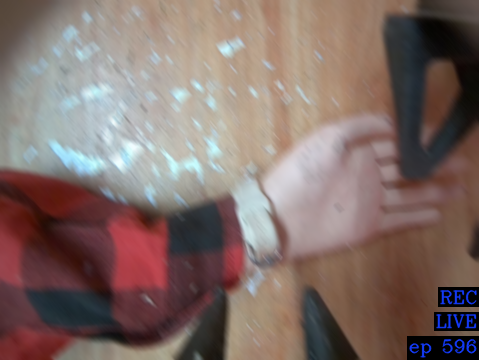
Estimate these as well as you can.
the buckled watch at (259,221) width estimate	2 centimeters
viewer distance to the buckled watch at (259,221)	14 centimeters
